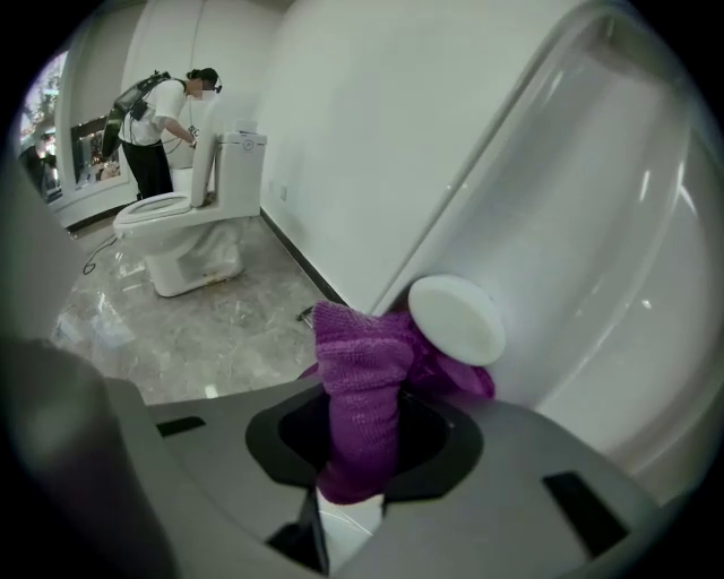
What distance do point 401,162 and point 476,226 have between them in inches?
21.23

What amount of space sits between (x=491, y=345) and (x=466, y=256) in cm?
3.7

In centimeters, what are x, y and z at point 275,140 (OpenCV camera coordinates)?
(-67.7, -112.8, 95.4)

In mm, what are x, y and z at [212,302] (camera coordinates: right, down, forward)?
(-742, 58, 666)

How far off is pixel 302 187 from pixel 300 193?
0.146 ft

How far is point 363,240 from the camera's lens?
2.112 feet

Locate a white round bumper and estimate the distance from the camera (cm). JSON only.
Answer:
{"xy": [457, 319], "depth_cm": 6.1}

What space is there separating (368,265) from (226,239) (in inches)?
30.20

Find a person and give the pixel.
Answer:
(158, 119)

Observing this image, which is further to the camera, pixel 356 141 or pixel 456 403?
pixel 356 141

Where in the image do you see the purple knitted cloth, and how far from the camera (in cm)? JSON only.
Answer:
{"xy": [362, 383], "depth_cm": 7.7}

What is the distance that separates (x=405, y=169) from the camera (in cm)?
44.6

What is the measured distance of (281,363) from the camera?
0.597m

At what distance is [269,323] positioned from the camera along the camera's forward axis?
0.706 metres

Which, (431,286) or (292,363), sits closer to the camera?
(431,286)

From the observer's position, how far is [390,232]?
55.1cm

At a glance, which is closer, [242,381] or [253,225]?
[242,381]

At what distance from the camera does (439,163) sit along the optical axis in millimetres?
374

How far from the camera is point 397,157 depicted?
0.448 metres

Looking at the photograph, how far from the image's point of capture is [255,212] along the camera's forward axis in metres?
0.644
